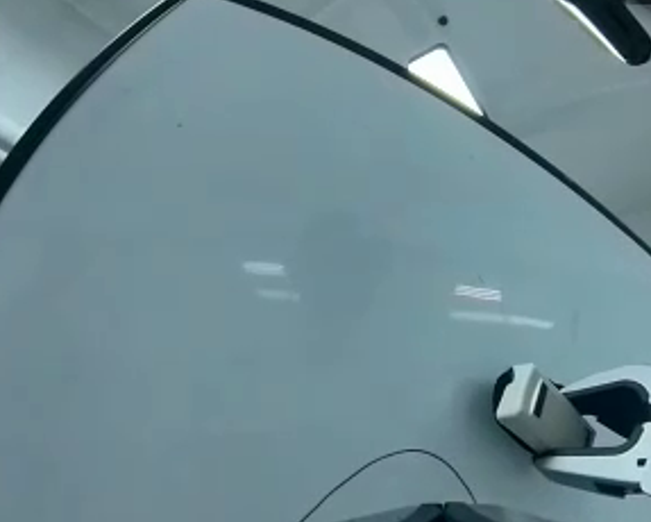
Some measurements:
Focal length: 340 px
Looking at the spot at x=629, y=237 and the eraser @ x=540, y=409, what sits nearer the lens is the eraser @ x=540, y=409.
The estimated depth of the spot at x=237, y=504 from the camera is 18.0 cm.
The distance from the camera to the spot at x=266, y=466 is 19.5 cm.
